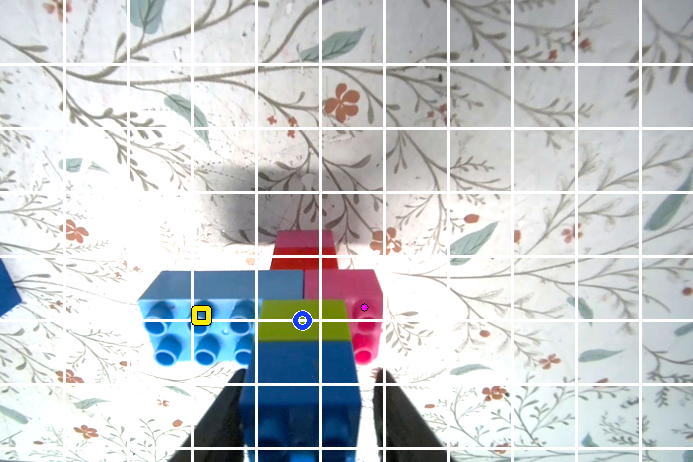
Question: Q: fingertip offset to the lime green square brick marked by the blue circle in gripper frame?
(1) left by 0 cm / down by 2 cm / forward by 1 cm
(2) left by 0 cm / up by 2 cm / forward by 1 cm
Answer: 2

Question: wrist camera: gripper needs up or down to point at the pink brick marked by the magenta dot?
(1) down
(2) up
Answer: 2

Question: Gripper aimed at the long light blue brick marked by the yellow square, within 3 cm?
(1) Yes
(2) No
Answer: 2

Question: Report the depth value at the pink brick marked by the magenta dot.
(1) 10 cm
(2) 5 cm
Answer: 1

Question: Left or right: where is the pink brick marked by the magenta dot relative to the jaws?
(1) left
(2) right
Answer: 2

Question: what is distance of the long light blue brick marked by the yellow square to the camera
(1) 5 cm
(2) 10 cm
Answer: 2

